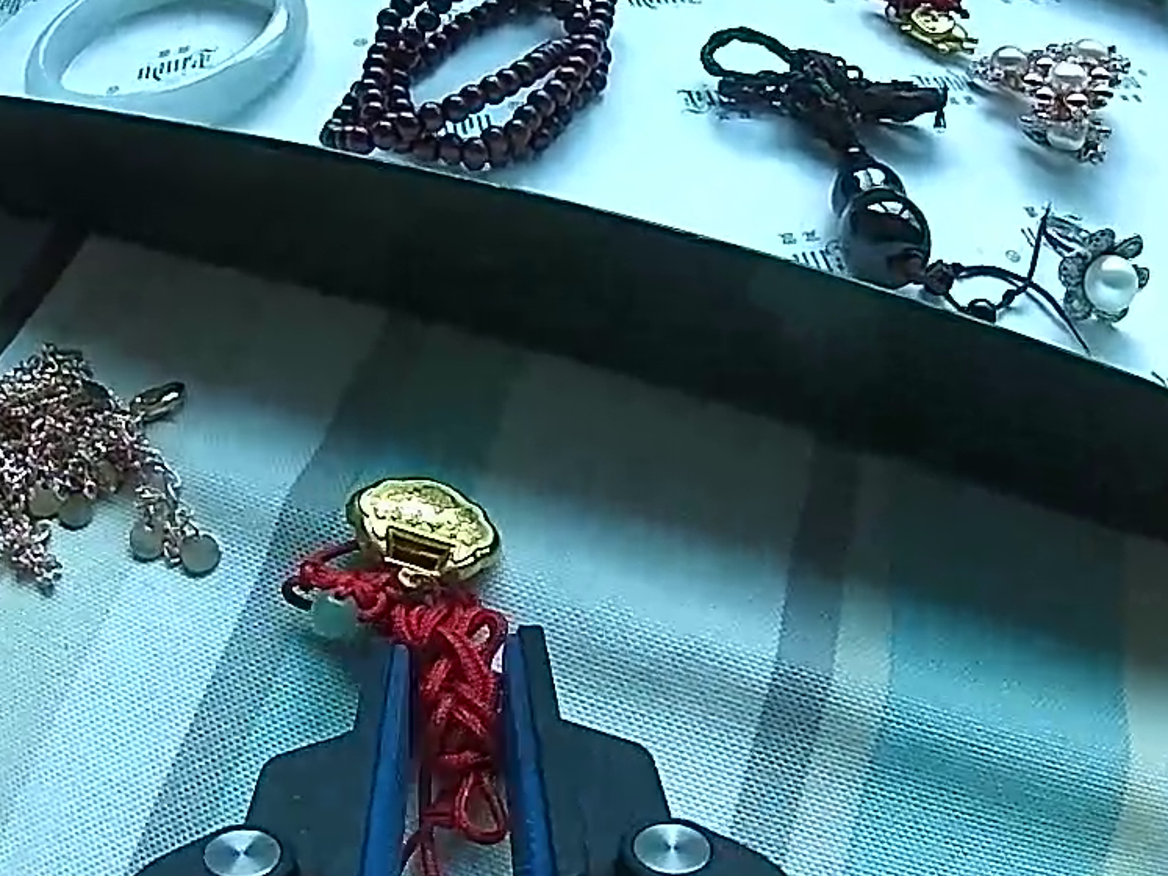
Which side of the pearl brooch, left or right in the camera view, faces away from the gold charm? Right.
If you stood in front of the camera looking at it, would the pearl brooch be on your left? Yes.
If you slide a card upward over the picture from the bottom, which of the gold charm or the pearl brooch disappears sooner? The gold charm.
